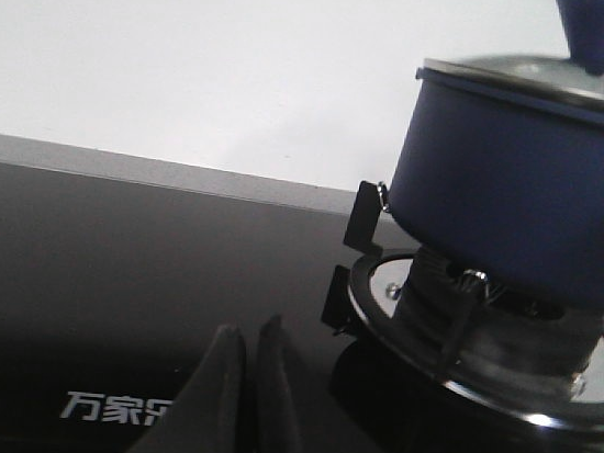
One statement says the pot @ [500, 189] is right of the image centre; another says it is left. Which should be rejected, the first or the second?
Answer:
The second
Does the pot @ [500, 189] come after or before the image centre in a right-to-left scan?
Answer:
Before
